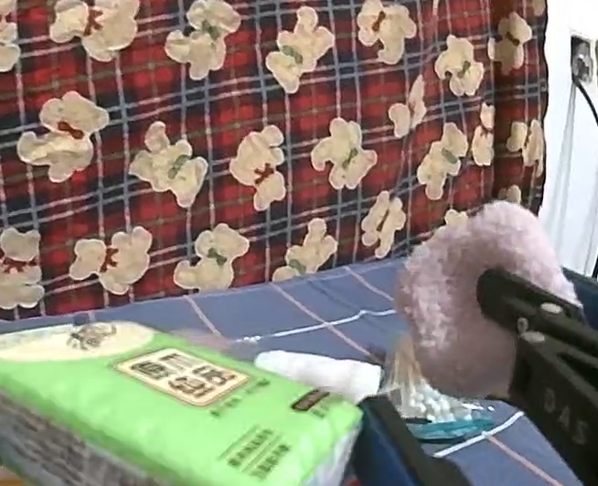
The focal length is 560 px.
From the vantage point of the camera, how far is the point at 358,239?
2.007ft

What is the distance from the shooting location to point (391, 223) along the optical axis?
63.2 centimetres

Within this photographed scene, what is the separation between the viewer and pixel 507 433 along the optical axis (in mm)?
314

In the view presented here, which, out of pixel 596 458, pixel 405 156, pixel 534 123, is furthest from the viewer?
pixel 534 123

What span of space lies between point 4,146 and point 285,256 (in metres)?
0.30

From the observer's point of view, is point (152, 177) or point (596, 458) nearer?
point (596, 458)

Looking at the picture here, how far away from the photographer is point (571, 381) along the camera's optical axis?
12.0 cm

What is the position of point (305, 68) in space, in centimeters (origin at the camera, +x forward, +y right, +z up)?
(52.9, 1.1, 16.9)

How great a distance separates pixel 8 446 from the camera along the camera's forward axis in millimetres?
90

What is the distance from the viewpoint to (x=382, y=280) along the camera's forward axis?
571 mm

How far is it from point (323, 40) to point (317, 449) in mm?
501

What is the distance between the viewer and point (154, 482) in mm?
76

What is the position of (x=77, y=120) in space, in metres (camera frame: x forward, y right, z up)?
(0.415, -0.175, 0.100)

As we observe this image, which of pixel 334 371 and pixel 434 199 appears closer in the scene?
pixel 334 371

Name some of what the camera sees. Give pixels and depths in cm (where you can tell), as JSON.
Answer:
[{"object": "green tissue pack", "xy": [174, 455], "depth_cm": 7.8}, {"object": "fluffy lilac ring", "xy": [465, 308]}]

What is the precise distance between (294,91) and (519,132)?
0.33m

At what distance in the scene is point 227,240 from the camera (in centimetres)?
53.2

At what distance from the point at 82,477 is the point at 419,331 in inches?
6.38
